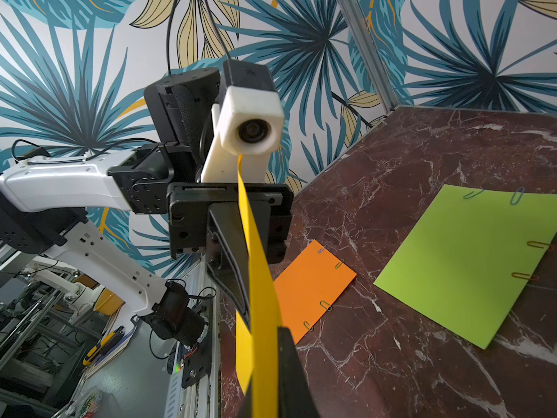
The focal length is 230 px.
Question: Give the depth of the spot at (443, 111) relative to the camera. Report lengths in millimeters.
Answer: about 553 mm

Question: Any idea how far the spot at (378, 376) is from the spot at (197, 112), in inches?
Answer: about 14 in

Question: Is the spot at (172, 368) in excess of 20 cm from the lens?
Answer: yes

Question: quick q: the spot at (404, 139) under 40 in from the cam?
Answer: yes

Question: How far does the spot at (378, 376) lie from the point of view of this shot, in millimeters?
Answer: about 296 mm

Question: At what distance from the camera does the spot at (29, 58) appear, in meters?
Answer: about 0.52 m

